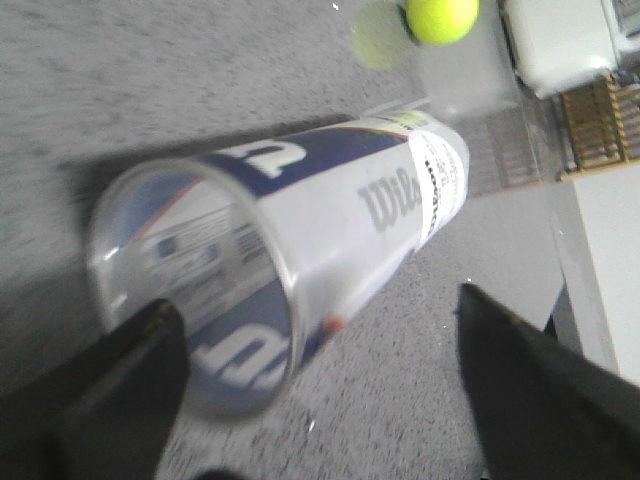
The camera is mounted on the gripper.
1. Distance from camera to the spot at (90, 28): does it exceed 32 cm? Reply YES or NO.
NO
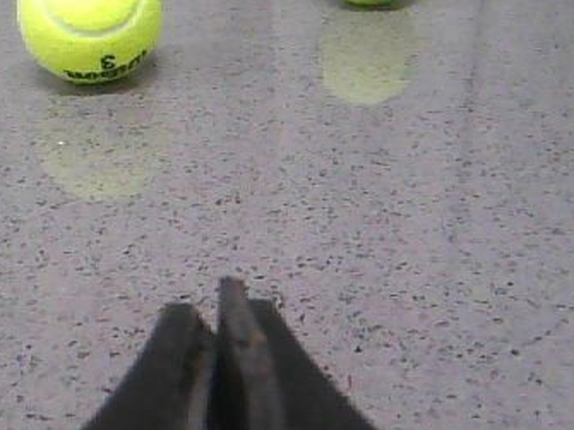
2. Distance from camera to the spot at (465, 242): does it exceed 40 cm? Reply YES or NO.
NO
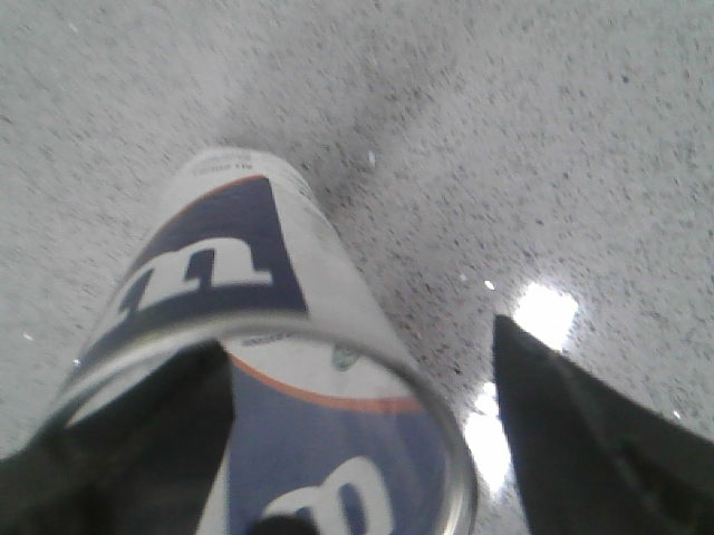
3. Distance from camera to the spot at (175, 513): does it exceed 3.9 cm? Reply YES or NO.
YES
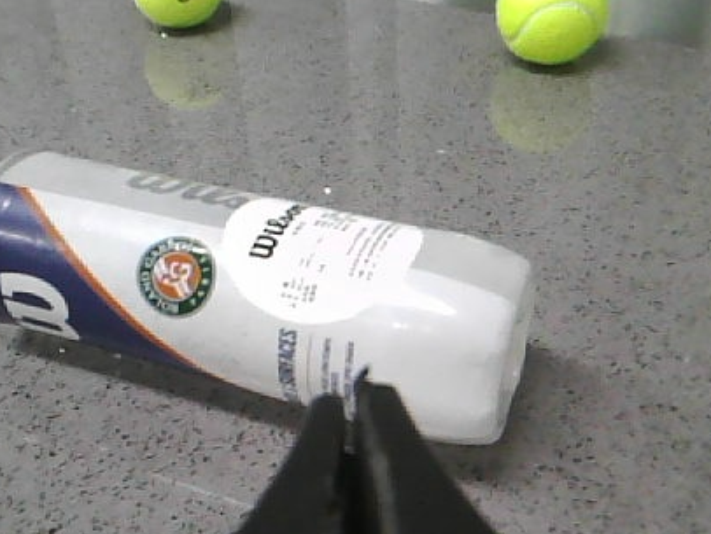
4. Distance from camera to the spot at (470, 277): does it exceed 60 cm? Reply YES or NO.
NO
